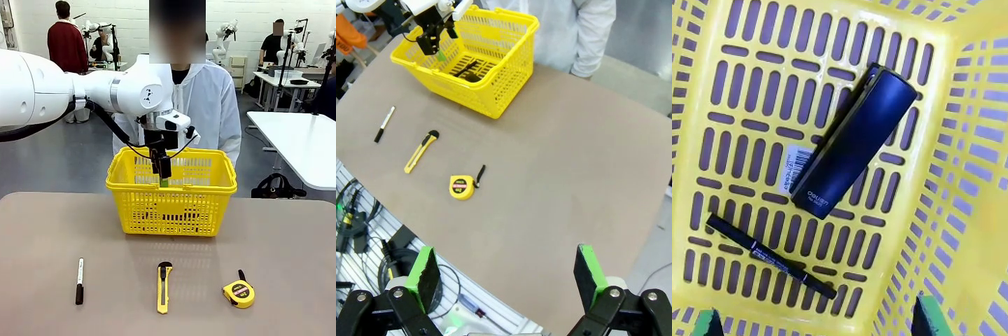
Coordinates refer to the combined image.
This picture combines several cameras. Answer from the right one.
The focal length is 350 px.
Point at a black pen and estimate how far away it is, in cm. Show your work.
Position in the image: (770, 256)
Edges: (707, 218), (834, 297)
Size in the image = √((834 - 707)² + (297 - 218)²) = 150 px
True size ≈ 12.7 cm
Depth = focal length × true size / size in the image = 350 × 12.7 / 150 = 29.6 cm
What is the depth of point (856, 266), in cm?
29.6
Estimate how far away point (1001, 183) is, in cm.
16.9
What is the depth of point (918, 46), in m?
0.241
